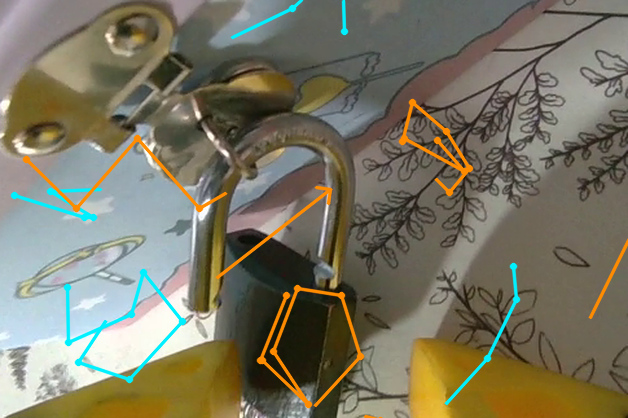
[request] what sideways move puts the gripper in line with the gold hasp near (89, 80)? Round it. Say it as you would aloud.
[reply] left one inch
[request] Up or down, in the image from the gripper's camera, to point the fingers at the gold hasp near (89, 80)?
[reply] up
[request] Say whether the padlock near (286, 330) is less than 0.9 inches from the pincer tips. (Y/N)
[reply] Y
